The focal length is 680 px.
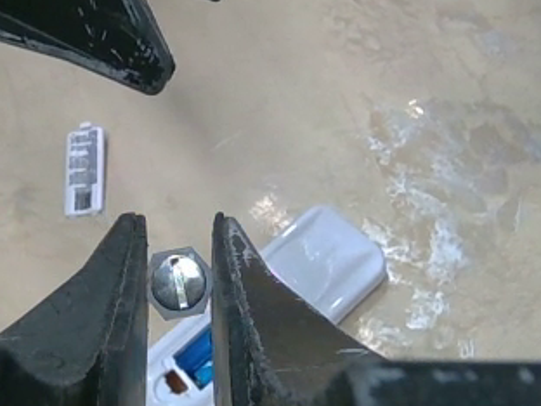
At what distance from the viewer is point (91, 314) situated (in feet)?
0.291

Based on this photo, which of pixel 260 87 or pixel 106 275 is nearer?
pixel 106 275

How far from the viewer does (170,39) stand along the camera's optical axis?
440 millimetres

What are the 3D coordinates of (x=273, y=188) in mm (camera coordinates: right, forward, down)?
(1, 369, -8)

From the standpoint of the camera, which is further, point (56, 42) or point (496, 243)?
point (496, 243)

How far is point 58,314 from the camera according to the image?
0.088 m

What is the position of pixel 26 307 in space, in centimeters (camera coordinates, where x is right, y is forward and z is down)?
(-13.0, 35.6, 5.6)

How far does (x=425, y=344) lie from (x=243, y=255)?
0.217 metres

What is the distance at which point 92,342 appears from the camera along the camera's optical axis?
80 mm

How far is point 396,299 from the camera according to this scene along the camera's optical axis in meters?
0.328

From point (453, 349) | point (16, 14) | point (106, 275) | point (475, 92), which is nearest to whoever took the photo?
point (106, 275)

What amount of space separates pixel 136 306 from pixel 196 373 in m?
0.216

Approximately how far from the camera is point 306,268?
320mm

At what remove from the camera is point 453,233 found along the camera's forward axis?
34.0 centimetres

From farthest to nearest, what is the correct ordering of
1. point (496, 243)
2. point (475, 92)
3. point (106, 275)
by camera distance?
point (475, 92) > point (496, 243) > point (106, 275)

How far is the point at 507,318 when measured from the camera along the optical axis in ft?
1.036

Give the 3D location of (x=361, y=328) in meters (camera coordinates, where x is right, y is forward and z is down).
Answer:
(0.040, 0.323, 0.057)

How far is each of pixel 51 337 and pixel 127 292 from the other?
1.9 centimetres

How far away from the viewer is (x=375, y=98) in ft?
1.273

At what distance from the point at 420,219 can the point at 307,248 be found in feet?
0.201

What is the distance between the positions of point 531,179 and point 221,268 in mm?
272

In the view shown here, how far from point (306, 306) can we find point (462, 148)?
284 mm

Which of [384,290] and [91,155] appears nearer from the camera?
[384,290]
